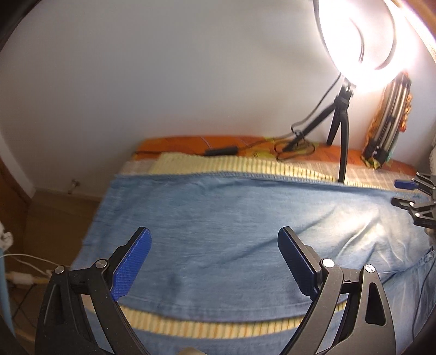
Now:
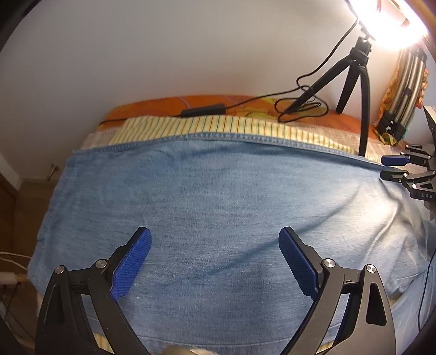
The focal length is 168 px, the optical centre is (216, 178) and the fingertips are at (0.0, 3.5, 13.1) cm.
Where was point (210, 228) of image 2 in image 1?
[230, 234]
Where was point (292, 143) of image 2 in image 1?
[285, 178]
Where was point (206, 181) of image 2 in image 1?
[227, 205]
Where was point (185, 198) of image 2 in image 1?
[214, 215]
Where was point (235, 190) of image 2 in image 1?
[245, 210]
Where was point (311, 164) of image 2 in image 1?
[298, 192]
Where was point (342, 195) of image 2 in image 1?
[319, 213]
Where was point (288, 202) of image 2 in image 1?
[280, 218]
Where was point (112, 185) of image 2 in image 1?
[160, 205]
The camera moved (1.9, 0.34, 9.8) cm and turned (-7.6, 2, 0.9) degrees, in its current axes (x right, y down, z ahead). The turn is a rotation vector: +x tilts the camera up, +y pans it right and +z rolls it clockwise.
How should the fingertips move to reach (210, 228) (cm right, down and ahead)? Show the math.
Same point in image 1: (230, 234)
Lens distortion: too large to triangulate
Depth ≈ 14.5 cm
Right of the camera = (x − centre x) × depth ÷ focal length = (210 − 216) × 14.5 ÷ 168 = -0.5 cm
Down from the camera = (y − centre y) × depth ÷ focal length = (228 − 178) × 14.5 ÷ 168 = 4.3 cm
Offset = (right, down, depth) − fingertips = (-0.5, 4.3, 14.5) − (0.0, 3.5, 13.1) = (-0.5, 0.8, 1.4) cm
Between the fingers? maybe
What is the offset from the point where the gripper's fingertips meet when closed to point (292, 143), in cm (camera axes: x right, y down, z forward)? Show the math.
Same point in image 1: (285, 178)
Lens distortion: too large to triangulate
Depth ≈ 20.4 cm
Right of the camera ≈ 10.2 cm
Down from the camera ≈ -4.6 cm
Offset = (right, down, depth) − fingertips = (10.2, -4.6, 20.4) − (0.0, 3.5, 13.1) = (10.2, -8.1, 7.3) cm
Between the fingers? no
